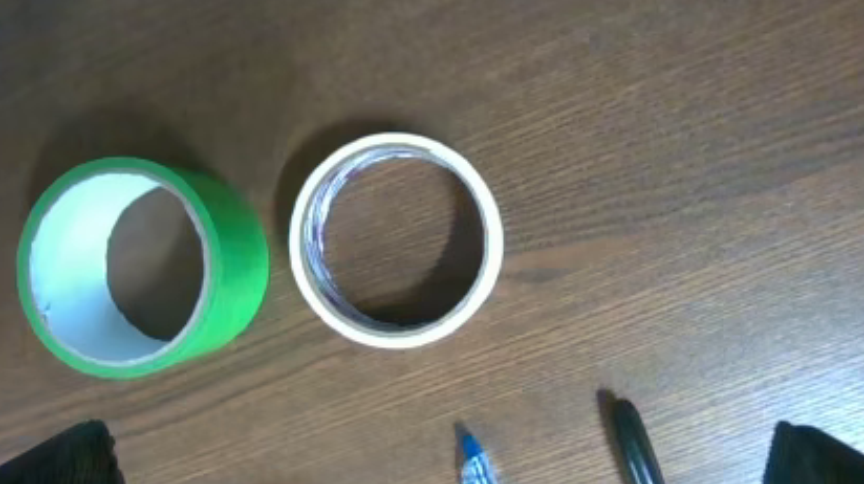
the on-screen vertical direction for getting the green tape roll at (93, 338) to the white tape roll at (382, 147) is up
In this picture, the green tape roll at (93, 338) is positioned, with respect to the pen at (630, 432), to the left.
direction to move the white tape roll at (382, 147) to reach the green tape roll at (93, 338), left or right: left
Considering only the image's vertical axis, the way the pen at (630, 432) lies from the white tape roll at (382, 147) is down.
